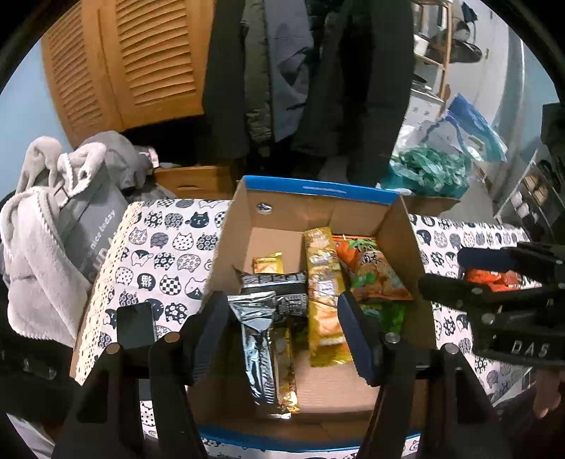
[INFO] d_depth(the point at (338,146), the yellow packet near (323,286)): 366 millimetres
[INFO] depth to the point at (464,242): 352 millimetres
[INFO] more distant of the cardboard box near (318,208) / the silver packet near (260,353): the cardboard box
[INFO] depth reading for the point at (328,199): 297 millimetres
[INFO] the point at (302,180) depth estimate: 276 millimetres
